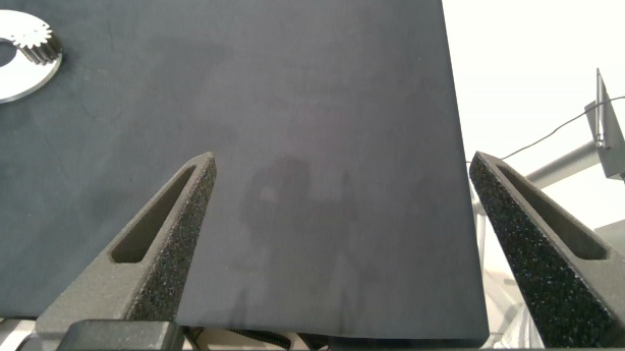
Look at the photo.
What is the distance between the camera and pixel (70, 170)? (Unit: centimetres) Pixel (70, 170) sits about 36 centimetres away.
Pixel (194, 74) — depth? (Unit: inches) It's 17 inches away.
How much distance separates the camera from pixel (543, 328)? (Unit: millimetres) Looks like 84 millimetres.
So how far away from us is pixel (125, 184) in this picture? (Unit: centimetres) I'd say 36 centimetres.
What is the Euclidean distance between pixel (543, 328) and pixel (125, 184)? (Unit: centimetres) I get 39 centimetres.
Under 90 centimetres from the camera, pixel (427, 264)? Yes
